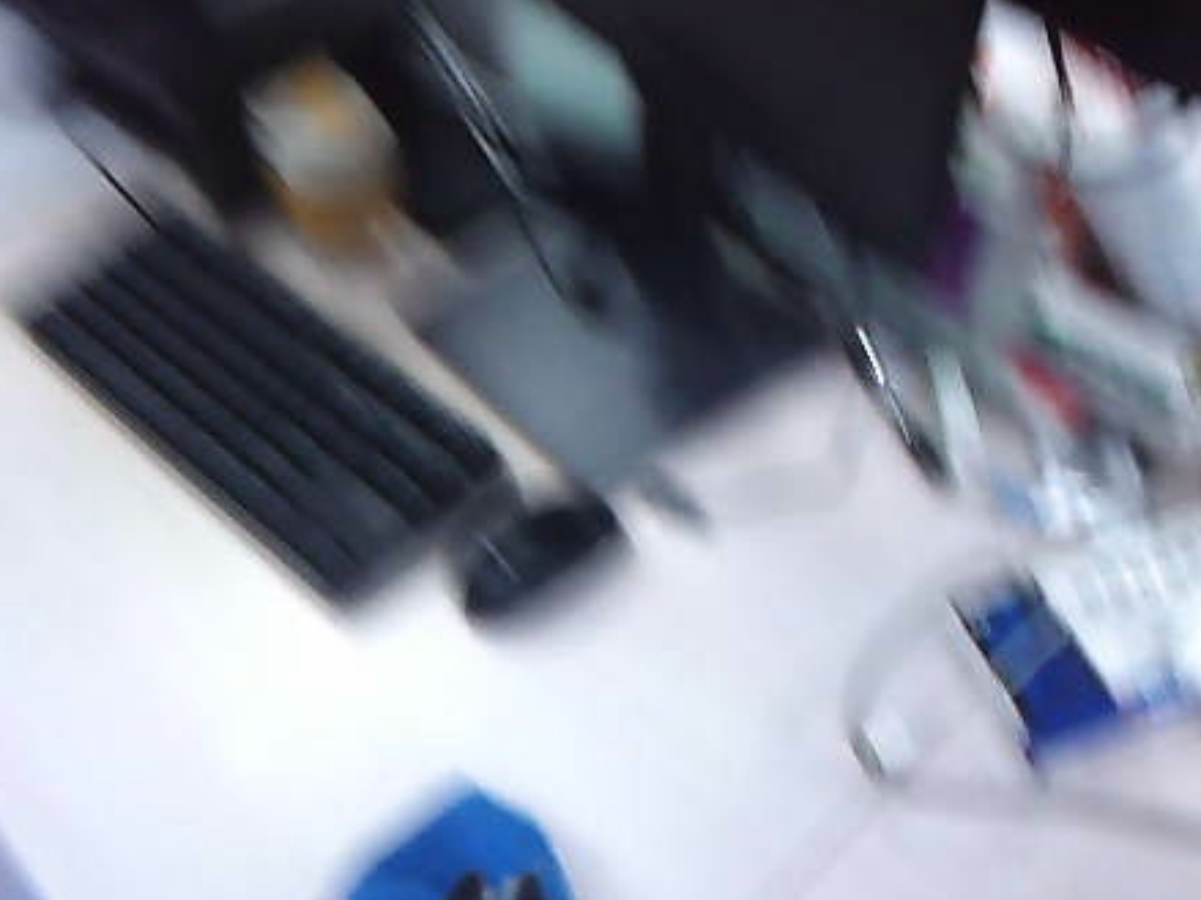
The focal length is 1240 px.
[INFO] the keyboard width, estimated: 0.140 m
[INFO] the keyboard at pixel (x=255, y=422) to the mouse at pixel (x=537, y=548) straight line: 0.204 m
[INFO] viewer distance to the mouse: 0.717 m
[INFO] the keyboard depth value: 0.779 m
